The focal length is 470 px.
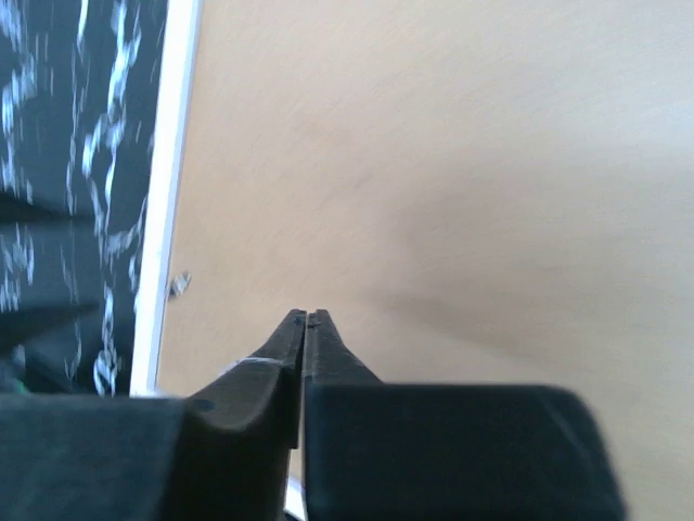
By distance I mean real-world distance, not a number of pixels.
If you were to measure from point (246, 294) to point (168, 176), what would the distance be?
0.089 metres

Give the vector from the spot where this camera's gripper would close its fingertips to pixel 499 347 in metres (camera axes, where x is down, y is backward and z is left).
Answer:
(0.018, -0.054, -0.078)

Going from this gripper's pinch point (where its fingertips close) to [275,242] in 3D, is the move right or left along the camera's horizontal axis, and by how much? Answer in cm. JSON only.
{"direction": "left", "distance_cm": 2.4}

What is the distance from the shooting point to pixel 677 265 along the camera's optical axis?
0.171 m

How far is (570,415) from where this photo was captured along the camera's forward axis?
33mm

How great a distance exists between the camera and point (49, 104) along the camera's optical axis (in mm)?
337

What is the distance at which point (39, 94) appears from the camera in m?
0.340

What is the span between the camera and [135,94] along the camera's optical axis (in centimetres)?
29.3

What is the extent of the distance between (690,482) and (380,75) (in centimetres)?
20.2

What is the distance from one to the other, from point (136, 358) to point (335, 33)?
0.778 feet

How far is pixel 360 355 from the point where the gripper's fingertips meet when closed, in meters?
0.088

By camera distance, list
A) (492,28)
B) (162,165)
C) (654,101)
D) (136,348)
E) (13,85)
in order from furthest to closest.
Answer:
(13,85) → (136,348) → (162,165) → (492,28) → (654,101)

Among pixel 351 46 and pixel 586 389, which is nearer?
pixel 586 389

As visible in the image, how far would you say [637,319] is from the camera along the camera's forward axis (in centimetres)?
17.8

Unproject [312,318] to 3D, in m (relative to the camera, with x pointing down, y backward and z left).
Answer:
(0.017, -0.137, 0.010)

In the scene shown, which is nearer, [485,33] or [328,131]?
[485,33]

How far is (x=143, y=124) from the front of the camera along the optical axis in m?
0.294

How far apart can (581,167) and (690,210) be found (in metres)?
0.038

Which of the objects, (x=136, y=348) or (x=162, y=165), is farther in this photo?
(x=136, y=348)

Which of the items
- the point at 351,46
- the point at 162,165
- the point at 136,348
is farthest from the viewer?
the point at 136,348

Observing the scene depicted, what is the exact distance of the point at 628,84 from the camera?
17.1 cm

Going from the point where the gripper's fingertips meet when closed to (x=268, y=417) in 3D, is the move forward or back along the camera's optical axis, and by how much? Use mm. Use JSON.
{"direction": "back", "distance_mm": 83}

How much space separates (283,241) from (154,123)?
0.409 ft

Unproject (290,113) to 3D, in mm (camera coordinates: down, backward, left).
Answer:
(-72, -231, 28)

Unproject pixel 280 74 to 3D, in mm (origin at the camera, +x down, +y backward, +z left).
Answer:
(-92, -231, 33)

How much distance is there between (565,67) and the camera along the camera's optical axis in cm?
18.0
